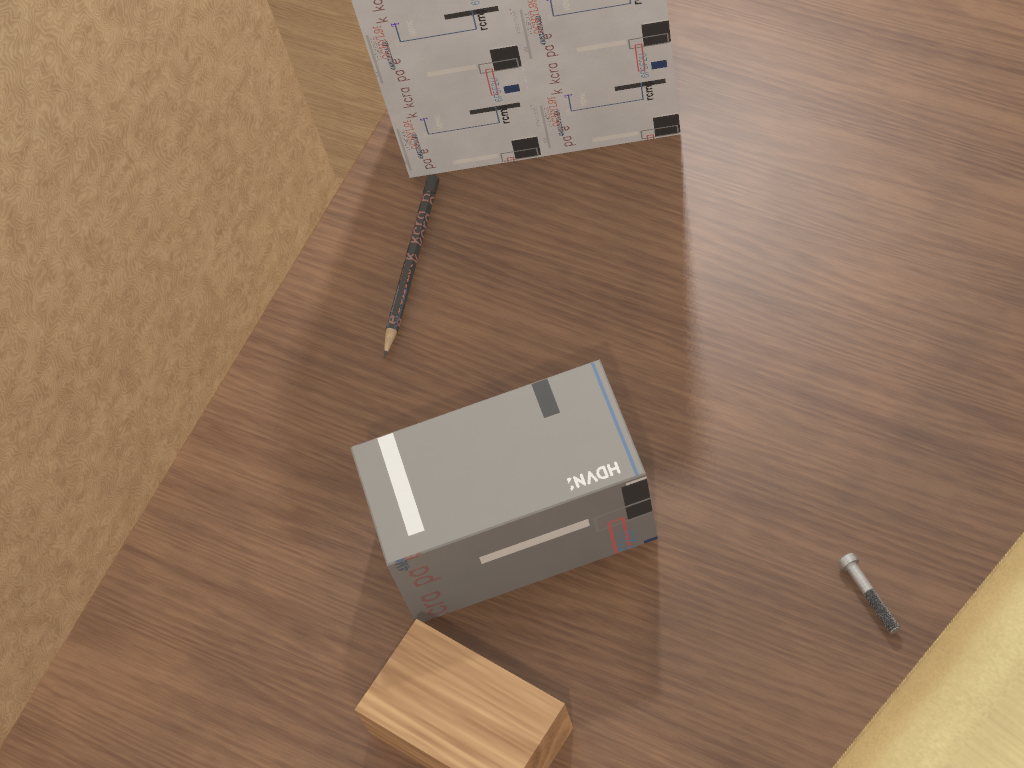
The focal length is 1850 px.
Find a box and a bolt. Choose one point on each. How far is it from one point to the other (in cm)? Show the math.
Box: at (506, 492), depth ≈ 87.0 cm
Bolt: at (868, 591), depth ≈ 89.3 cm
Gap across the image ≈ 18.2 cm
Depth gap = 89.3 - 87.0 = 2.3 cm
Straight-line distance = √(gap across the image² + depth gap²) = √(18.2² + 2.3²) = 18.3 cm
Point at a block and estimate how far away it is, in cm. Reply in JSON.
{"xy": [460, 708], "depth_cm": 86.4}
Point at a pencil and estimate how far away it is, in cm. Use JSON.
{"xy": [410, 260], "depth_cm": 102.4}
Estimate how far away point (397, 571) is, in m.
0.869
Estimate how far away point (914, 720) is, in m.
0.398
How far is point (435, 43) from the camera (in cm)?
96.0
